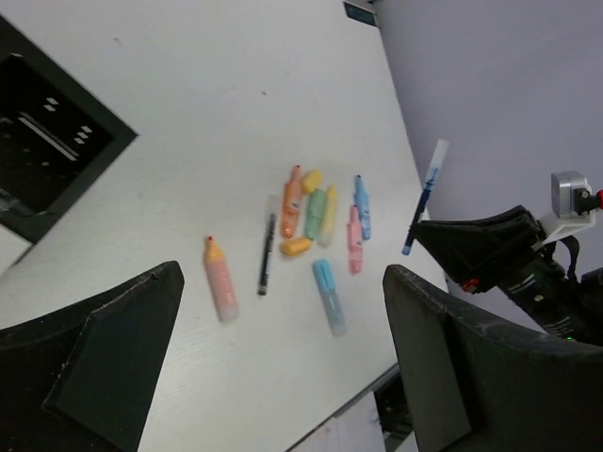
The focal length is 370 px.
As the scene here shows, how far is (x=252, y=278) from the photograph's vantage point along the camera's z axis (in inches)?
18.93

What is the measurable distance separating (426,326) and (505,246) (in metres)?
0.333

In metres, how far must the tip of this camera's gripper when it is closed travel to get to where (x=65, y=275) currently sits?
0.286

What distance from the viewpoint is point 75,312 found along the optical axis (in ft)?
0.302

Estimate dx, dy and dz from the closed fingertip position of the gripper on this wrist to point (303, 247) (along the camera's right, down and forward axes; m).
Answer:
(0.019, 0.008, 0.376)

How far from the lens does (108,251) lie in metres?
0.372

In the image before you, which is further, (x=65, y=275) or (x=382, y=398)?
(x=382, y=398)

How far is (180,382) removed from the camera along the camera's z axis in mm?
396

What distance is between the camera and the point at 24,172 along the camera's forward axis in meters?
0.319

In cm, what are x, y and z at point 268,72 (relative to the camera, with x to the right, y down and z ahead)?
(-3.9, -24.0, 56.4)

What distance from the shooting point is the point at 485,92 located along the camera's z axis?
2.434ft

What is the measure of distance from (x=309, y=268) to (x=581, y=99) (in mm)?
568

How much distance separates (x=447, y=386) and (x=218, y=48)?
0.527m

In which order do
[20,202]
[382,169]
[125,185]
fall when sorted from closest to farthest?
[20,202]
[125,185]
[382,169]

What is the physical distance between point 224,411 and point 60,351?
1.298 feet

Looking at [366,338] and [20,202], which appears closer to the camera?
[20,202]

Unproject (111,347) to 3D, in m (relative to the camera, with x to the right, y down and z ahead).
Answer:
(-0.048, 0.031, 0.096)

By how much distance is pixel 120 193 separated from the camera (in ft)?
1.274

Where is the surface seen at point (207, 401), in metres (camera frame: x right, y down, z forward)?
(-0.097, 0.194, 0.413)

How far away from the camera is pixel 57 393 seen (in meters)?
0.075

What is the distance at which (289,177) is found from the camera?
1.818 ft

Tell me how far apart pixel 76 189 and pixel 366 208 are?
48.6 centimetres

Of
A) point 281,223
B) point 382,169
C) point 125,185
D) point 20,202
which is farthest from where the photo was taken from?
point 382,169

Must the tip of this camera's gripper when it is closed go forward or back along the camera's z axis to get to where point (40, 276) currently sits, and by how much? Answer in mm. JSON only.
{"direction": "forward", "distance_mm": 180}

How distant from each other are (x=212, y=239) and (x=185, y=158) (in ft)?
0.339

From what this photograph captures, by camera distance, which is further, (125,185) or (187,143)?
(187,143)

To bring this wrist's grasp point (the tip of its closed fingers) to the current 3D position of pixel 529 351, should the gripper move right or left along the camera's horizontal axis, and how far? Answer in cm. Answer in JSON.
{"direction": "right", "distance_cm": 4.3}
